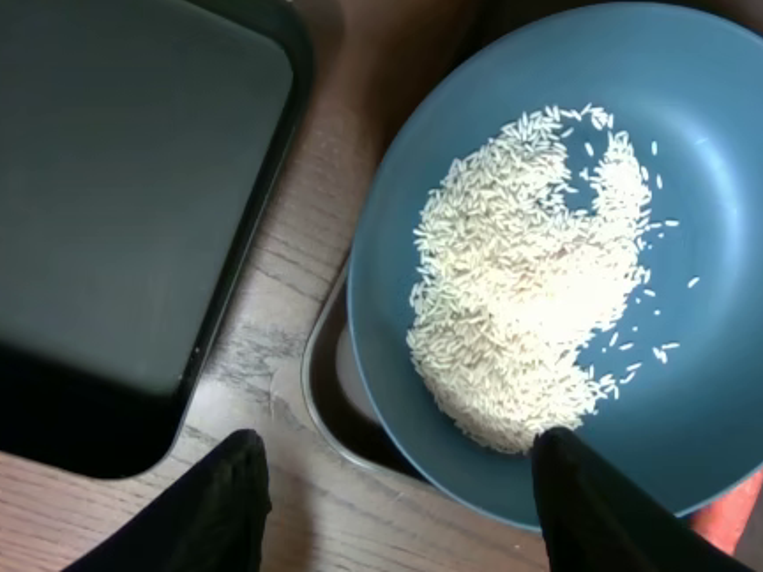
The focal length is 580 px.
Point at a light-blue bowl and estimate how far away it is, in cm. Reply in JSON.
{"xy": [705, 94], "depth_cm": 22.4}
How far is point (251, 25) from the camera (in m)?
0.224
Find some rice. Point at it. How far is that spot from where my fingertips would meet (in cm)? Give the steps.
Where the fingertips would meet: pixel (395, 458), depth ≈ 9.5 cm
Rice: pixel (532, 272), depth ≈ 24.6 cm
Forward = object depth - fingertip depth = 24.6 - 9.5 = 15.1 cm
Right of the fingertips ≈ 5.7 cm
Down from the fingertips ≈ -2.6 cm
Distance = √(forward² + right² + down²) = √(15.1² + 5.7² + (-2.6)²) = 16.3 cm
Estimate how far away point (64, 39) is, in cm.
21.7
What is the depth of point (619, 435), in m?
0.261
